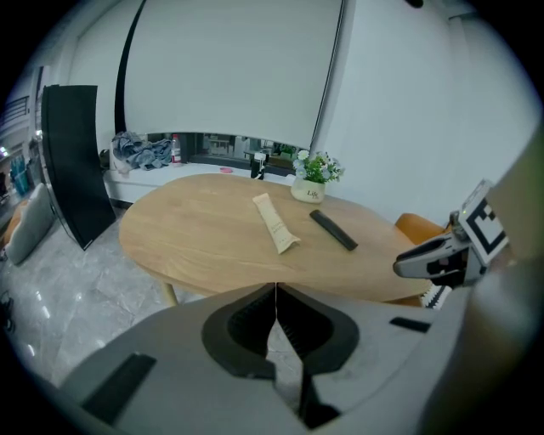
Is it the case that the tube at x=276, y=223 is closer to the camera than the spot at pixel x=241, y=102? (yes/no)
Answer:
Yes.
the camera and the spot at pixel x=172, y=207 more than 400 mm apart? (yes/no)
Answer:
No.
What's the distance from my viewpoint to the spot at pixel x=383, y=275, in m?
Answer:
Estimated at 0.219 m.
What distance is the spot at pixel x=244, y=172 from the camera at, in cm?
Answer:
About 86.6 cm.
